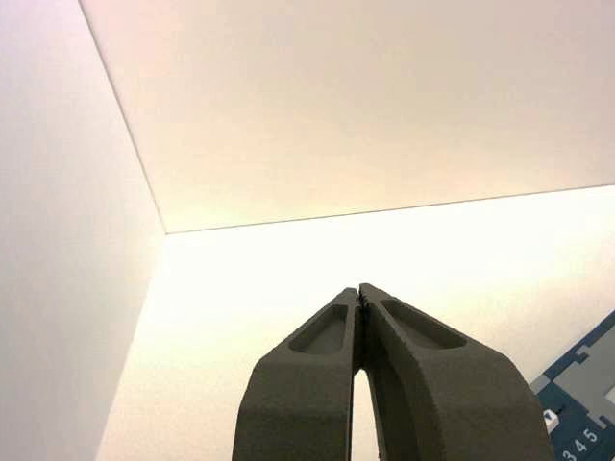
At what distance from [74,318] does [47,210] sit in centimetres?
11.6

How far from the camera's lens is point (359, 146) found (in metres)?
0.650

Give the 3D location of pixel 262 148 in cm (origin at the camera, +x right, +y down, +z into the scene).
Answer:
(-6.9, -12.8, 65.5)

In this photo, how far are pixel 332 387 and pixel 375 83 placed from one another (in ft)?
1.871

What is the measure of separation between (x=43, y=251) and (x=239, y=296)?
277 mm

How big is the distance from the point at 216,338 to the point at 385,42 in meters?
0.460

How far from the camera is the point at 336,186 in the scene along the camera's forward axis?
0.699 m

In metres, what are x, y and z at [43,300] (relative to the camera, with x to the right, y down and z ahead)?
(-0.247, 0.066, 0.402)

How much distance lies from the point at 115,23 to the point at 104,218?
248mm

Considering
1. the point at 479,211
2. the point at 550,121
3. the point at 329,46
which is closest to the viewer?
the point at 329,46

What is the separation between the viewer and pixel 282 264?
2.192 ft

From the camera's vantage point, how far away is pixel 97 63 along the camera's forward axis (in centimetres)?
55.6

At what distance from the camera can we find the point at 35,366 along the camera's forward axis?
0.382 meters

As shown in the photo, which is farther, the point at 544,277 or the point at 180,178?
the point at 180,178

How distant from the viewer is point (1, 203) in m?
0.359

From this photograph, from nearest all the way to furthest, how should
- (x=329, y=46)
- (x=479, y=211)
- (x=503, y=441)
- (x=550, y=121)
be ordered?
(x=503, y=441)
(x=329, y=46)
(x=550, y=121)
(x=479, y=211)

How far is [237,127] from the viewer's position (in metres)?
0.632

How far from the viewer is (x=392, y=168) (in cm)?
67.5

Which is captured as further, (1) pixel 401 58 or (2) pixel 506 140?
(2) pixel 506 140

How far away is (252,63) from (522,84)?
1.267 feet

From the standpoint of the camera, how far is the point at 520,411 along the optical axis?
2.66 inches

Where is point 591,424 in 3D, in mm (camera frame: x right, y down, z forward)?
(250, 171, 349)
